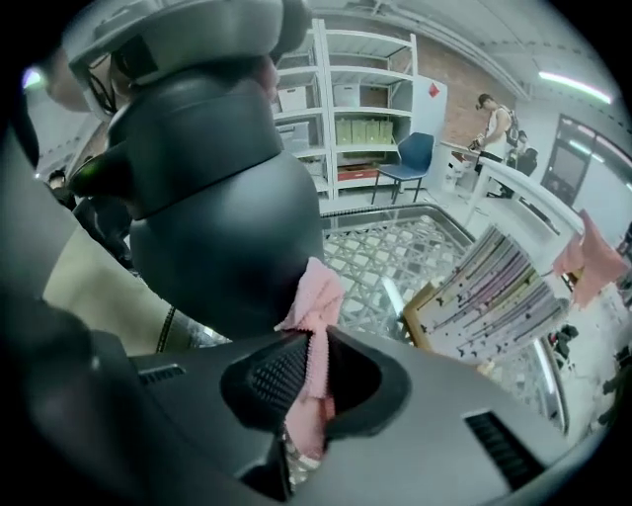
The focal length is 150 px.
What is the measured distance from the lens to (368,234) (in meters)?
0.296

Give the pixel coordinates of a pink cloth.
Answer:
(313, 315)

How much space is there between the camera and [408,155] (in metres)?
1.283

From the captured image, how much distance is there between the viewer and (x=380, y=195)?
181.4 centimetres

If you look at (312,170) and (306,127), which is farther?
(312,170)

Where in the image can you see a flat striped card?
(493,287)

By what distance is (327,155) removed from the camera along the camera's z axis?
4.691 ft

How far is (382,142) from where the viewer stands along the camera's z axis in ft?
5.146

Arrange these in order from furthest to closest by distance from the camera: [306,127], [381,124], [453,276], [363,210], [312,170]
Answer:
1. [312,170]
2. [381,124]
3. [306,127]
4. [363,210]
5. [453,276]

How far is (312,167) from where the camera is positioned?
6.654ft

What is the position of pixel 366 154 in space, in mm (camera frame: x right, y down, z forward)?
(691, -1451, 1893)

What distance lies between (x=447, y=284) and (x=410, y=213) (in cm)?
26.2

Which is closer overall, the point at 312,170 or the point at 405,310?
the point at 405,310

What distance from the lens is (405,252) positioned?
25.4 cm

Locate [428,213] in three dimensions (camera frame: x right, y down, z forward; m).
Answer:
(0.275, -0.101, 0.323)

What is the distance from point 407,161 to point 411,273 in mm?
1714

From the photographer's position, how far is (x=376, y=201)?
1722 mm

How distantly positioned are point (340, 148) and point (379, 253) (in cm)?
169.8

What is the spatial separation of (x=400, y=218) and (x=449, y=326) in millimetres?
265
